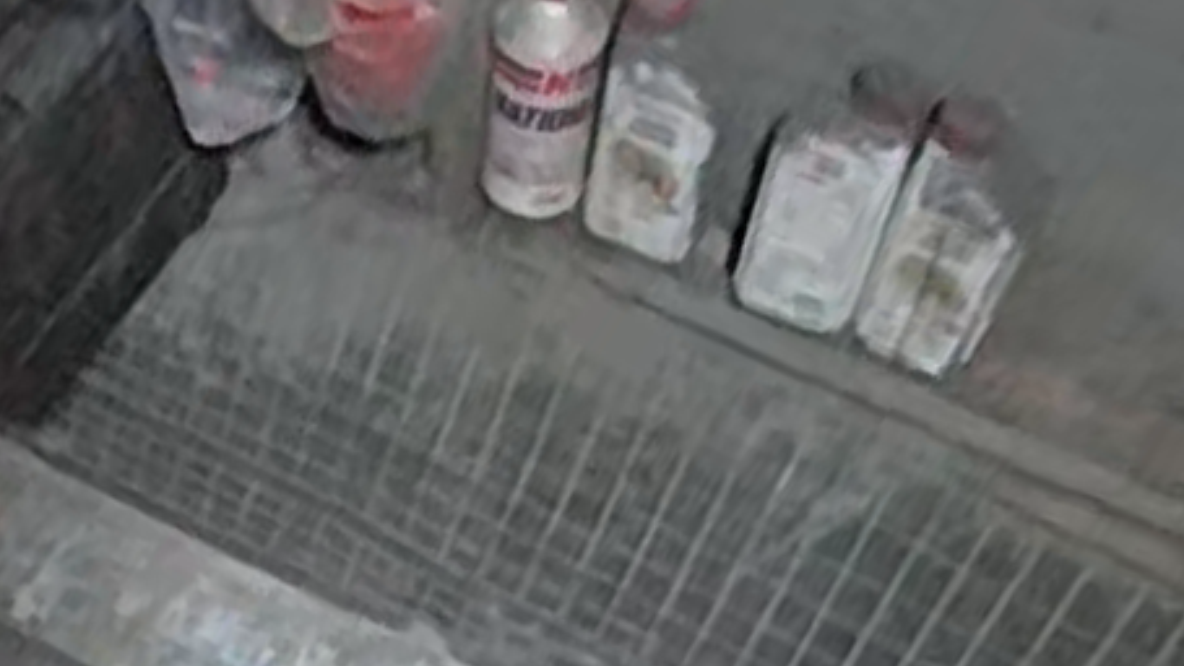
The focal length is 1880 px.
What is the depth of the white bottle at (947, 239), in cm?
131.5
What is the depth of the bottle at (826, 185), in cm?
135.0
